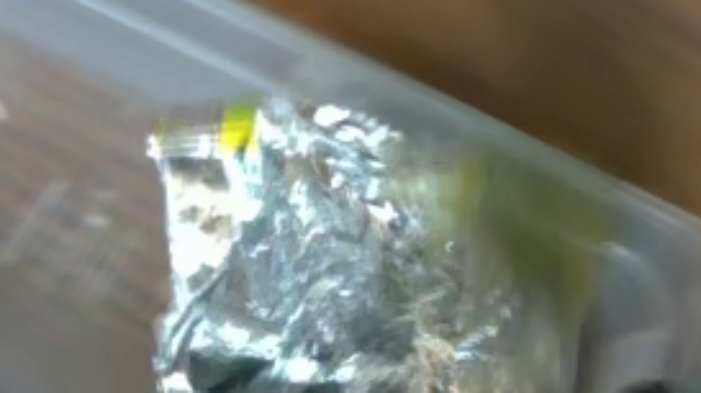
- The surface at (568, 44) is how far from the camera?
- roughly 13.5 inches
- Does the surface at (329, 83) lie beyond 29 inches of the camera? Answer yes or no.
- no
- How distant is the surface at (329, 83) from the surface at (699, 368)?
- roughly 7.0 inches
- Find out if the surface at (11, 83) is farther than 9.5 inches from the camera
Answer yes or no.
- yes
- Camera-to-surface at (142, 139) range?
- roughly 12.8 inches
- Along the viewing direction, how far away is the surface at (699, 368)?
- roughly 11.8 inches
- Estimate the distance between the camera and the surface at (627, 142).
- roughly 12.9 inches
